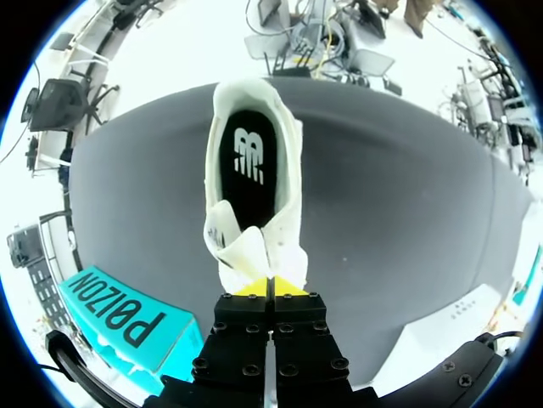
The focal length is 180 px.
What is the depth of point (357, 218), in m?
0.219
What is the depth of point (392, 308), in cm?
23.5
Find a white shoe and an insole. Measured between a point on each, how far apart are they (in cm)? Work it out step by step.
White shoe: pixel (253, 167), depth ≈ 18.3 cm
Insole: pixel (248, 149), depth ≈ 17.7 cm
Offset in the image plane ≈ 1.9 cm
Depth offset = 18.3 - 17.7 = 0.6 cm
Straight-line distance = √(offset in the image plane² + depth offset²) = √(1.9² + 0.6²) = 2.0 cm
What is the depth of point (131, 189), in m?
0.250
